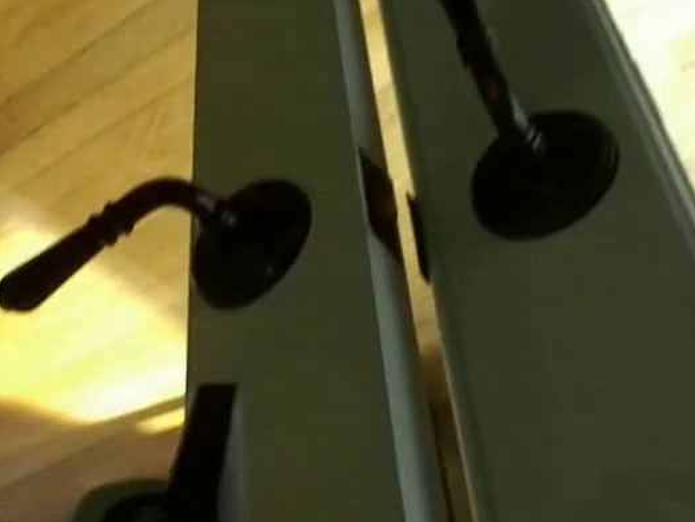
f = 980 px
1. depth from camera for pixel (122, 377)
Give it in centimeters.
230 centimeters
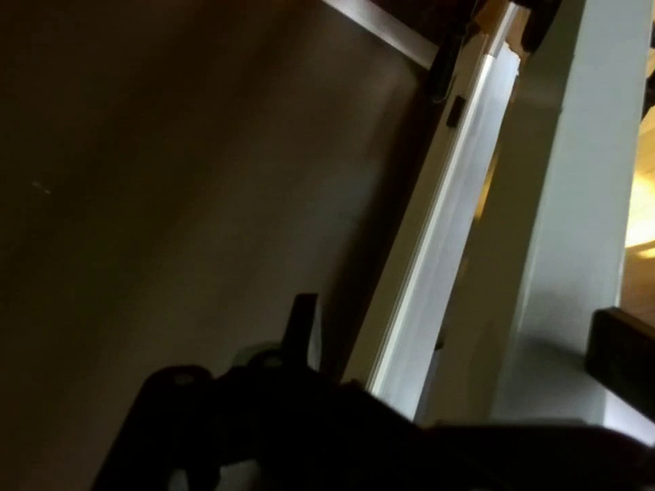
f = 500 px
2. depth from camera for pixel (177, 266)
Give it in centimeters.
116 centimeters
